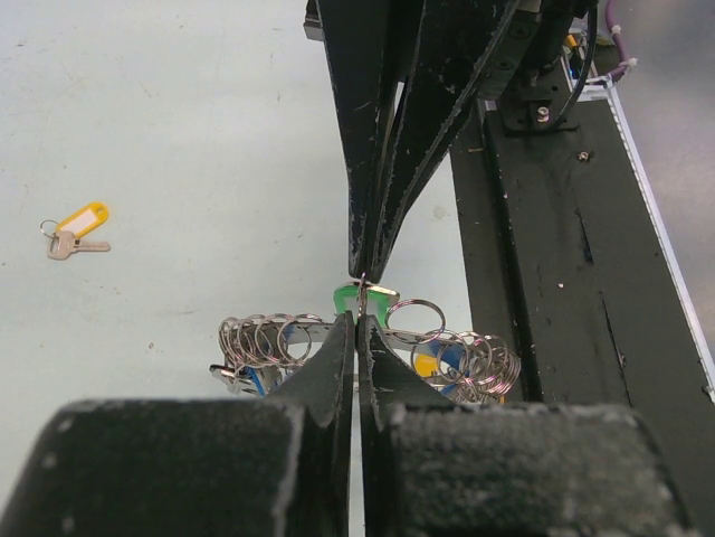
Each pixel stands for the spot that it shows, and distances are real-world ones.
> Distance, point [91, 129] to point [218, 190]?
16.1 cm
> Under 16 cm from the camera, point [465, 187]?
no
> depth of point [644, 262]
35.0 cm
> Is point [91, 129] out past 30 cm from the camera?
yes
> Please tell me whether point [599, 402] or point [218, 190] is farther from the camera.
point [218, 190]
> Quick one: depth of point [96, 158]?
41.6 cm
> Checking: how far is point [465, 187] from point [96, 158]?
35.3 cm
